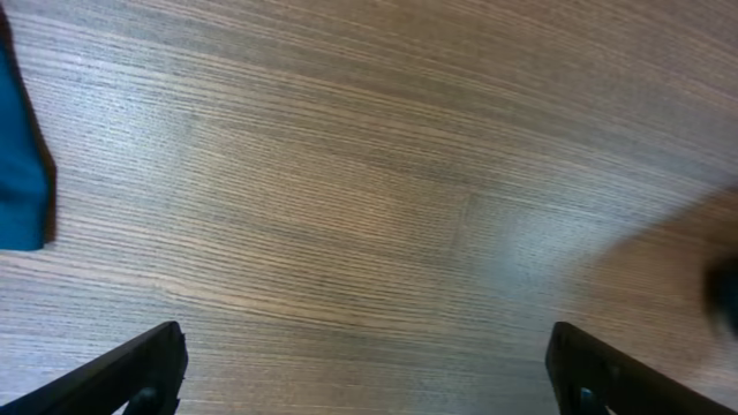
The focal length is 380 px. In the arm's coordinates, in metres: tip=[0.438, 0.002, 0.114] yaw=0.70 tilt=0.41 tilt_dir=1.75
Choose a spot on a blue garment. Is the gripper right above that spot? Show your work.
Blue garment: at (24, 179)
Where the gripper would land: (321, 244)
Offset right in the image ≈ -0.140 m
Offset up in the image ≈ 0.038 m
Image right, in the arm's axes = (cos(yaw), sin(yaw)) = (cos(0.70), sin(0.70)) = (0.765, 0.644)
Image up, in the arm's axes = (-sin(yaw), cos(yaw)) = (-0.644, 0.765)
Move = offset right * image right + offset up * image up = -0.140 * (0.765, 0.644) + 0.038 * (-0.644, 0.765) = (-0.132, -0.061) m
Target = tip + move = (0.438, 0.002) + (-0.132, -0.061) = (0.306, -0.059) m
Distance to move = sqrt((-0.132)^2 + (-0.061)^2) = 0.145 m
Lined up (within 0.02 m)? 0.145 >= 0.02, so no
